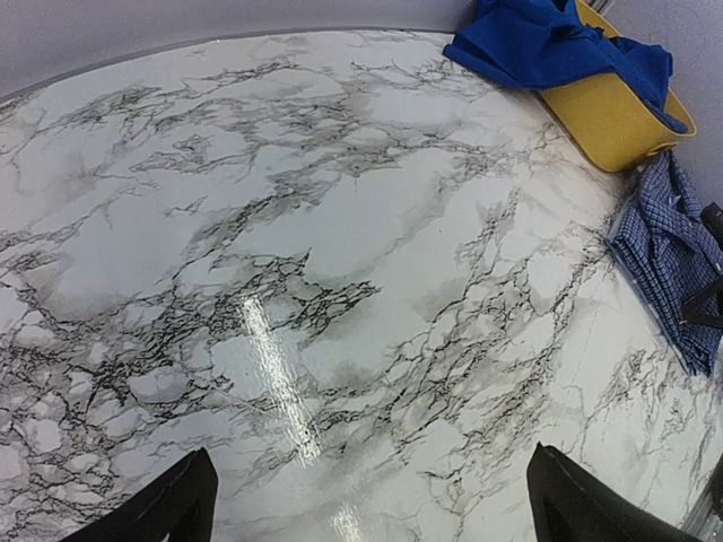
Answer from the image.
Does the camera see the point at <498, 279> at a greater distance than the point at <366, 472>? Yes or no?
Yes
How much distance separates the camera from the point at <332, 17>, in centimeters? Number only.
39.9
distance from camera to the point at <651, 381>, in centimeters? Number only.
32.1
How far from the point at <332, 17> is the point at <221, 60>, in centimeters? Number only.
16.3
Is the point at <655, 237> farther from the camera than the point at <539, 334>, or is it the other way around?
point at <655, 237>
